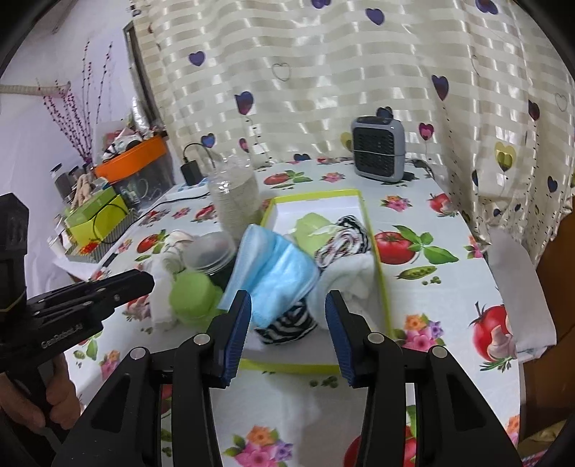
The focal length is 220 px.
Input: Give the depth of the box at column 381, row 273 relative to the camera.
Output: Somewhere near 21.2 cm.
Input: What's the distance to pixel column 376, row 253 from the camera position?
Output: 23.5 cm.
Input: Distance from camera: which is greater, pixel column 299, row 163 or the curtain at column 323, row 72?
Output: Pixel column 299, row 163 is further.
